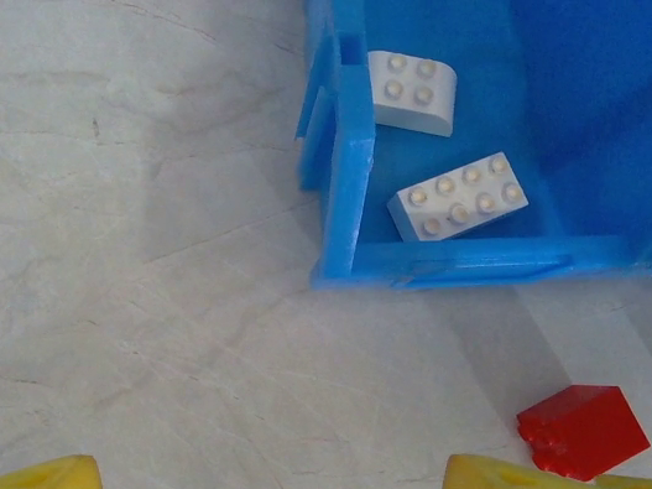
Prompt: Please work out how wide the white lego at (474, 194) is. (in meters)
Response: I'd say 0.031 m.

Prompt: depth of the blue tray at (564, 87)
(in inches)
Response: Around 10.0 in.

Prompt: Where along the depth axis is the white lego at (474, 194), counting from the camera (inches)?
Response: Looks like 9.9 in.

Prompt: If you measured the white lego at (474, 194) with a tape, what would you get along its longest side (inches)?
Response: It comes to about 2.7 in.

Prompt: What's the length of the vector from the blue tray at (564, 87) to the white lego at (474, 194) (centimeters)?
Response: The distance is about 7.6 cm.

